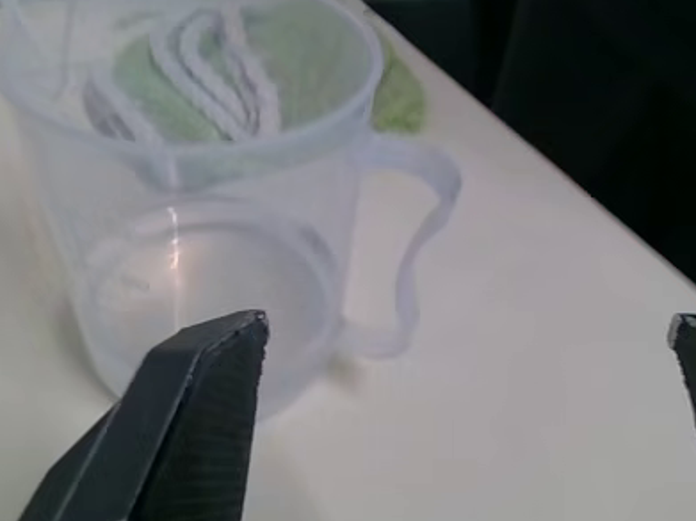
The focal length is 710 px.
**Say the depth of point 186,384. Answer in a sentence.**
Point 186,384 is at a depth of 0.07 m.

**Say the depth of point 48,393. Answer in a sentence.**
Point 48,393 is at a depth of 0.21 m.

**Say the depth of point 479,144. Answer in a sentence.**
Point 479,144 is at a depth of 0.35 m.

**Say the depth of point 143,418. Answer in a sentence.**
Point 143,418 is at a depth of 0.07 m.

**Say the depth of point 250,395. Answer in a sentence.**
Point 250,395 is at a depth of 0.09 m.

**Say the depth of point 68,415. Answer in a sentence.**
Point 68,415 is at a depth of 0.21 m.

